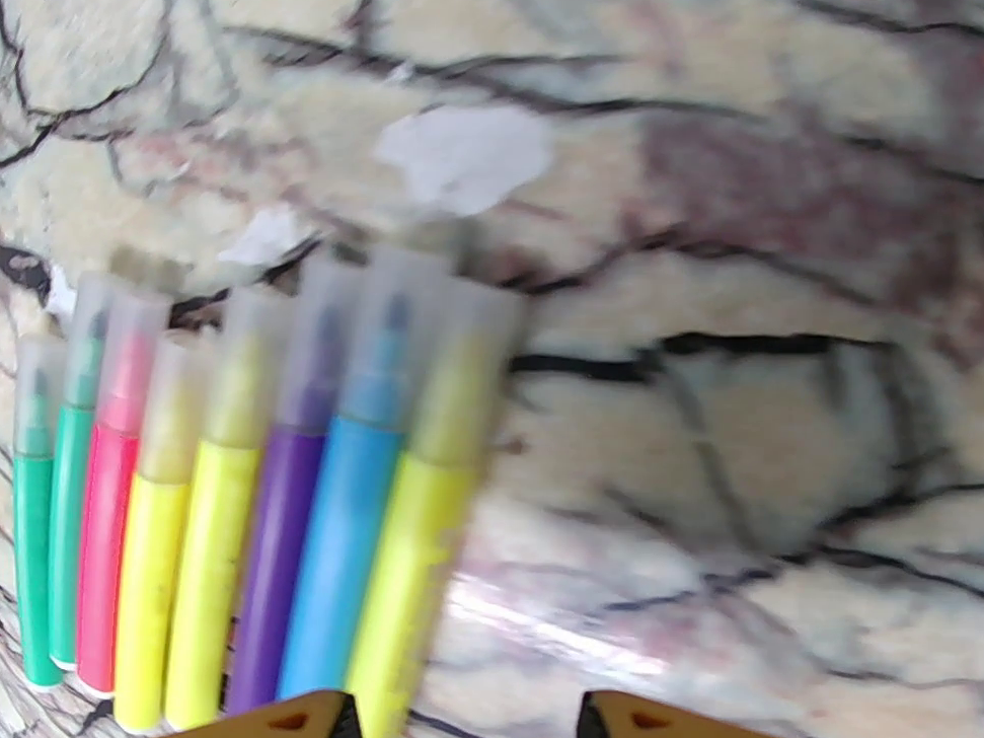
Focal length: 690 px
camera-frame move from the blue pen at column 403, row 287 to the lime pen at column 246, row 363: 36 mm to the left, 15 mm down and 11 mm forward
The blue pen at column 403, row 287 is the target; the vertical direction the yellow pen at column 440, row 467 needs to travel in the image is up.
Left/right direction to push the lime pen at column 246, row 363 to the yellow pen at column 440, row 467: right.
